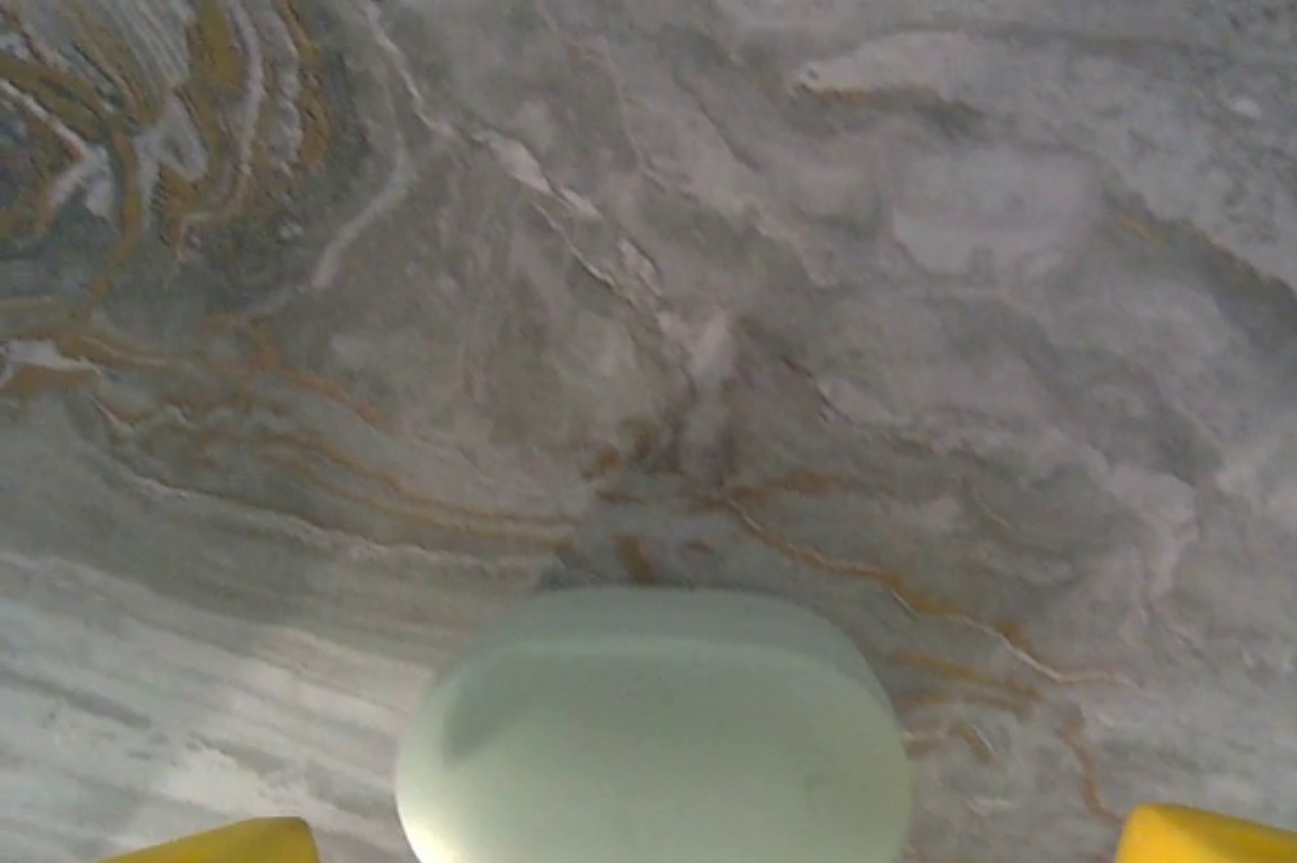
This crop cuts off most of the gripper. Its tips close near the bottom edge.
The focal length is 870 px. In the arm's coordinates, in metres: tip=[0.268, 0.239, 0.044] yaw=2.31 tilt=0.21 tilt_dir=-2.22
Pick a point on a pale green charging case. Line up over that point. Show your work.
Pale green charging case: pixel (656, 768)
Where the gripper would land: (723, 809)
Error right in the picture ≈ -0.007 m
Error up in the picture ≈ 0.005 m
Picture right, in the arm's axes = (cos(yaw), sin(yaw)) = (cos(2.31), sin(2.31)) = (-0.674, 0.739)
Picture up, in the arm's axes = (-sin(yaw), cos(yaw)) = (-0.739, -0.674)
Move = error right · picture right + error up · picture up = -0.007 · (-0.674, 0.739) + 0.005 · (-0.739, -0.674) = (0.001, -0.009) m
Goal = tip + move = (0.268, 0.239) + (0.001, -0.009) = (0.269, 0.230) m
Distance to move = √(0.001² + (-0.009)²) = 0.009 m
Lined up already (within 0.02 m)? 0.009 < 0.02, so yes
